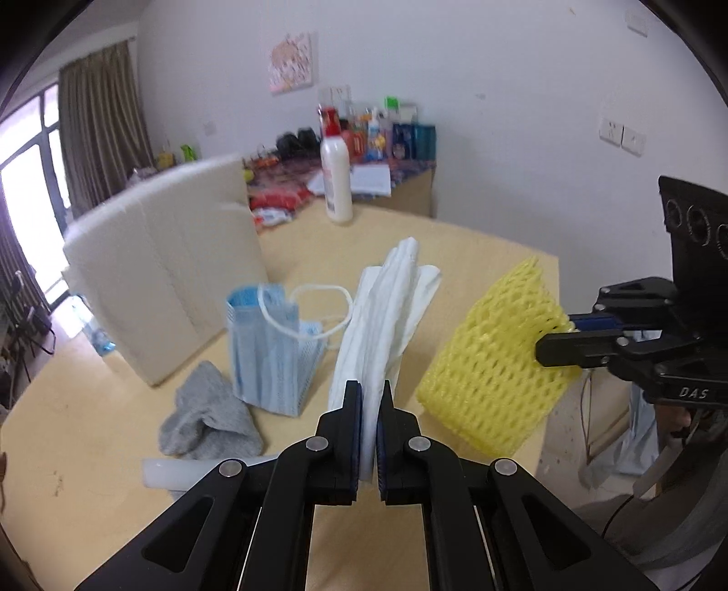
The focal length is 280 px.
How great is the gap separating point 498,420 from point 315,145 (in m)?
1.24

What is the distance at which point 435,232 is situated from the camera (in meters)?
0.42

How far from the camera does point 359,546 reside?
0.12 metres

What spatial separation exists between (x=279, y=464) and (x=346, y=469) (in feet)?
0.06

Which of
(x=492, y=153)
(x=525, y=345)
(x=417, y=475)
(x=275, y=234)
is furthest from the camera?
(x=492, y=153)

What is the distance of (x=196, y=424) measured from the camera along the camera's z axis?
156mm

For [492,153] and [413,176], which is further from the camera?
[492,153]

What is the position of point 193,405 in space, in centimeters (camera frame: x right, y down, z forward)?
(-12.3, 6.4, 16.5)

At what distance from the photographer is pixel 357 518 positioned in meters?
0.14

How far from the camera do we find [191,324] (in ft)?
0.74

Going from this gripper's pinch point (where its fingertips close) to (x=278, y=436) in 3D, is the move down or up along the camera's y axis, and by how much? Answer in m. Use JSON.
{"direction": "down", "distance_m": 0.051}

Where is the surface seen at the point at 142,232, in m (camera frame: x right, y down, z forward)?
(-0.169, -0.063, 0.154)

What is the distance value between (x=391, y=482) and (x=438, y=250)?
13.60 inches

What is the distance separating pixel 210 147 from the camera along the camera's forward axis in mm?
1555

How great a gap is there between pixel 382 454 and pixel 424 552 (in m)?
0.11

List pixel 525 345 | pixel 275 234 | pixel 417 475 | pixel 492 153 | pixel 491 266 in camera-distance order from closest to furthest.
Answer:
pixel 417 475 < pixel 525 345 < pixel 491 266 < pixel 275 234 < pixel 492 153

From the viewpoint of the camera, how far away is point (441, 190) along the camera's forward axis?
39.37 inches

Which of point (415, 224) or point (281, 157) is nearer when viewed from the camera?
point (415, 224)

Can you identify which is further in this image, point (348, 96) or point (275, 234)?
point (348, 96)

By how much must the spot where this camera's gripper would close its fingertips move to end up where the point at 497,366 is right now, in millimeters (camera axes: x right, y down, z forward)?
(69, -8, 3)

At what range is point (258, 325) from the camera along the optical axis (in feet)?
0.53

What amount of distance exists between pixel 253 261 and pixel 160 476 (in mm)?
218

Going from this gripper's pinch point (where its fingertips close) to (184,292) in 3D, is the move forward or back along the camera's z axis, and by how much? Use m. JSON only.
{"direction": "forward", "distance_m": 0.077}

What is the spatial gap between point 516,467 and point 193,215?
25.7 centimetres

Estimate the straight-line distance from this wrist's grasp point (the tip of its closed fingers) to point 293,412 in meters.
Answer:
0.09

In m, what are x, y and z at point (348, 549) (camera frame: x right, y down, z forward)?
(-0.010, 0.136, 0.120)

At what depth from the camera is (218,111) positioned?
1.30 m
